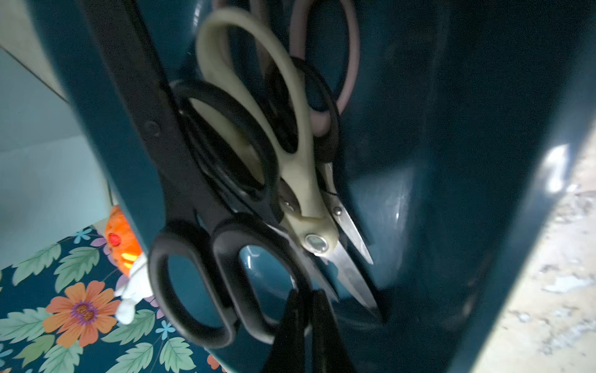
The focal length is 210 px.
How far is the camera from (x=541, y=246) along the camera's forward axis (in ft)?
0.32

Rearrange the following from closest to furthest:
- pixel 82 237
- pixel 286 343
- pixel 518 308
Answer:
pixel 286 343
pixel 518 308
pixel 82 237

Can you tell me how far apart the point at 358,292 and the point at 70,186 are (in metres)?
0.31

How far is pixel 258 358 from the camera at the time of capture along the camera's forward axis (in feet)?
0.49

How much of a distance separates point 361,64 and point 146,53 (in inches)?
3.28

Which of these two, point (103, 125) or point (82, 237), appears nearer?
point (103, 125)

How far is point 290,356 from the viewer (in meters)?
0.06

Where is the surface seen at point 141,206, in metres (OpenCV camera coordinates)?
(-0.091, 0.012, 0.118)

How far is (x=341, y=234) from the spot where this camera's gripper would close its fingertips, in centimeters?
5.3

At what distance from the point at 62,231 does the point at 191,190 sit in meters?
0.29

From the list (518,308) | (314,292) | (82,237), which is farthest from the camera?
(82,237)

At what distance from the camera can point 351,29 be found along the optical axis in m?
0.09

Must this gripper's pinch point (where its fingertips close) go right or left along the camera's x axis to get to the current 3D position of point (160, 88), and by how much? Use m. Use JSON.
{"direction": "left", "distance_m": 0.046}

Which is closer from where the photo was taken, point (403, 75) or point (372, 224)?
point (403, 75)

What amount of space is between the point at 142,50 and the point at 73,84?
0.182ft

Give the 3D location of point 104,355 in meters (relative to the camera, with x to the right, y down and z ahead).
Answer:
(-0.348, 0.280, 0.365)

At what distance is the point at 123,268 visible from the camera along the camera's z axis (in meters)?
0.18

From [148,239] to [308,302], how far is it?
0.10 metres

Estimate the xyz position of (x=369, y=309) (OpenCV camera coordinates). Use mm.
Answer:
(49, 85, 153)

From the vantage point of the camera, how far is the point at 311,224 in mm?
113

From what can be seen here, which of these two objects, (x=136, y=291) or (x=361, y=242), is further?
(x=136, y=291)

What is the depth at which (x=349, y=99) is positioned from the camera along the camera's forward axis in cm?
10.6

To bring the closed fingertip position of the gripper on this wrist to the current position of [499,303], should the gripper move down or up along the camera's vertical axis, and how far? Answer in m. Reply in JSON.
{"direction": "up", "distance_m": 0.022}

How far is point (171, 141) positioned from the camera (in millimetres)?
74

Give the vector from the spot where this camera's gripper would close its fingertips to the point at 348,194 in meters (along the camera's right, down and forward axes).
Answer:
(0.027, -0.044, 0.033)

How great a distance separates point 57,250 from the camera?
0.38m

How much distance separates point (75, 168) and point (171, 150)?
0.792ft
